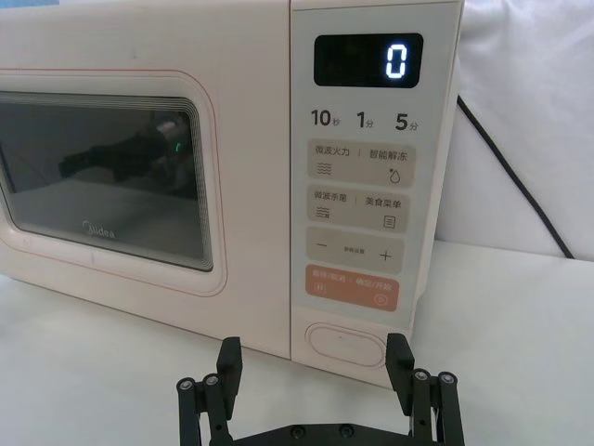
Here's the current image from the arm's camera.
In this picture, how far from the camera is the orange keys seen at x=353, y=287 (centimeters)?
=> 23.1 centimeters.
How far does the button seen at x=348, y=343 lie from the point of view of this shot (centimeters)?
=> 25.1 centimeters.
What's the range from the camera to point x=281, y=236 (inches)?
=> 9.3 inches.
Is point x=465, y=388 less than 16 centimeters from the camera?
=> No.
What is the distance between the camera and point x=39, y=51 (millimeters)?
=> 254 millimeters.
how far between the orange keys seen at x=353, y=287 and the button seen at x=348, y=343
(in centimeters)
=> 4.6 centimeters.
